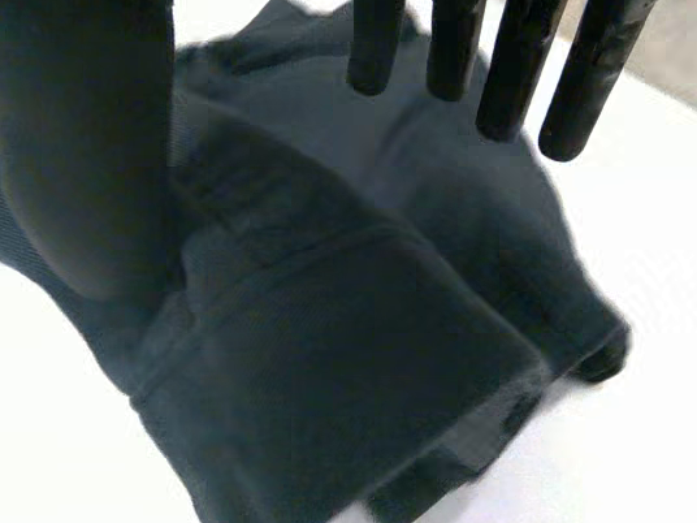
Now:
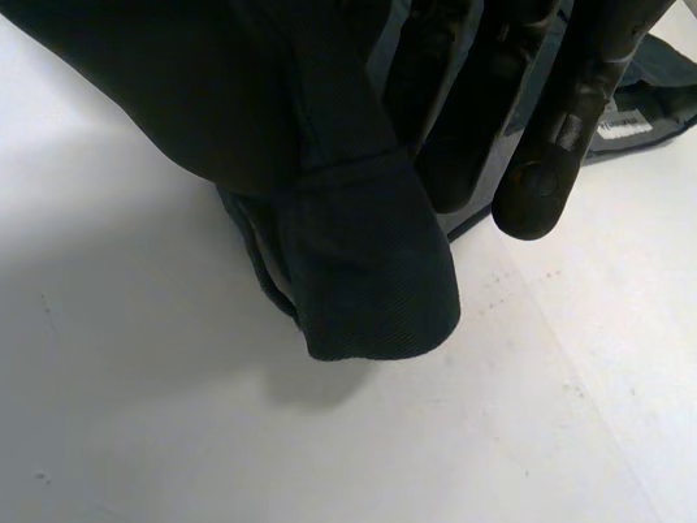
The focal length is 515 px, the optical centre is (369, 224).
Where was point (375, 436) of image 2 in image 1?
out of view
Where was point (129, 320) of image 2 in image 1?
out of view
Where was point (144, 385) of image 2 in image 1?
out of view
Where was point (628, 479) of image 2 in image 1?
out of view
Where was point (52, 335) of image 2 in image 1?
out of view
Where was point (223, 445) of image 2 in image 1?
out of view
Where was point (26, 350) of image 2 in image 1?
out of view
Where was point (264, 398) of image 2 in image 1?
out of view
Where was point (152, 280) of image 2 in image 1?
out of view
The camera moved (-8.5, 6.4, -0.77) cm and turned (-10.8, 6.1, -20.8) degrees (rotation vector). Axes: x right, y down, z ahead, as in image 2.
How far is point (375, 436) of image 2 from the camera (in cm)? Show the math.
Same point in image 1: out of view, so can't triangulate
Depth by eye: about 15.4 cm
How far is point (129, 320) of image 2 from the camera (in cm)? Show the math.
Same point in image 1: out of view, so can't triangulate
Depth by eye: about 13.8 cm
